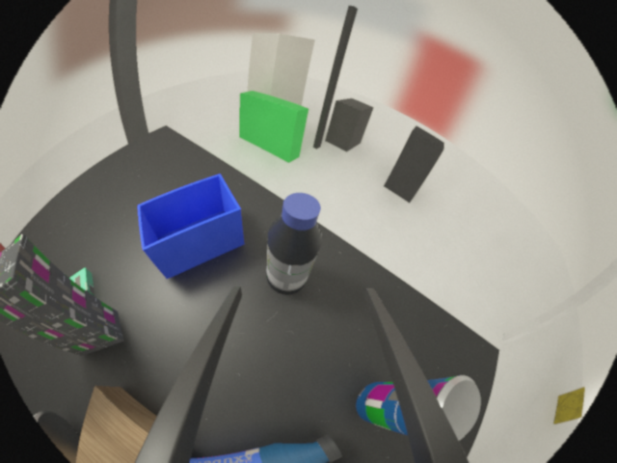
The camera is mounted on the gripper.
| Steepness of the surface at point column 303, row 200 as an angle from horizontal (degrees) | 0 |
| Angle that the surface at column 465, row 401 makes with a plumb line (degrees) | 90 |
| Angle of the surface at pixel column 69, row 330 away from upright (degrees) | 0 |
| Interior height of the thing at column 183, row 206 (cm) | 6.9 |
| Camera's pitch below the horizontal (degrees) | 51 |
